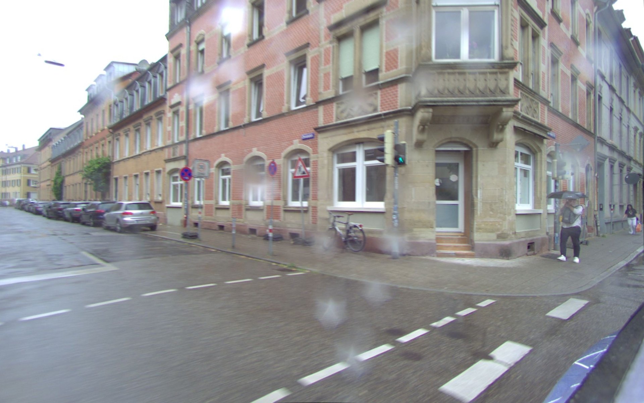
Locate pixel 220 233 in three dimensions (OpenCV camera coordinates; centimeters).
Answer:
(-431, 153, 1481)

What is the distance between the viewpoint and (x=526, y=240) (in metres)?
9.40

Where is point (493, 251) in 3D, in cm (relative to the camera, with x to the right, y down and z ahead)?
(460, 134, 870)

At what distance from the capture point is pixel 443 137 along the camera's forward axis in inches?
350

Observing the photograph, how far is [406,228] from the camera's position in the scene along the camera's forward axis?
8929 millimetres

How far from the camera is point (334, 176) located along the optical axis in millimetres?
11017

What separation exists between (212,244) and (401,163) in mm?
6906

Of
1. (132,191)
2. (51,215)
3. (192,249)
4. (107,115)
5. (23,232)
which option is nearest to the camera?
(192,249)

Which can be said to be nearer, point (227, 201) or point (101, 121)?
point (227, 201)

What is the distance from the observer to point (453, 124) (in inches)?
351

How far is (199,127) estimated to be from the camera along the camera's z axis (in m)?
18.4

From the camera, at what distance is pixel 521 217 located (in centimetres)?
933

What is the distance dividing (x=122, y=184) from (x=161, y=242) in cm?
1813

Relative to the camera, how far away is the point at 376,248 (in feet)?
31.3

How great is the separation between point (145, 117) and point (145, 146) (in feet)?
6.40

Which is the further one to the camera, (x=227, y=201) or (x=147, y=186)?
(x=147, y=186)

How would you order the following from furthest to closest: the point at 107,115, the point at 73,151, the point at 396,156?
the point at 73,151 > the point at 107,115 > the point at 396,156

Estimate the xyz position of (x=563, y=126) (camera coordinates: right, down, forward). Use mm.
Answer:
(9219, -2572, 12476)

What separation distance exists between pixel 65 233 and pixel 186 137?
23.6ft

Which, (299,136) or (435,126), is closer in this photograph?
(435,126)

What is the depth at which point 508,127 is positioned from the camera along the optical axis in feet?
28.9

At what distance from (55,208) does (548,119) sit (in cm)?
3276

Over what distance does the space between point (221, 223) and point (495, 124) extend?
12.2 metres
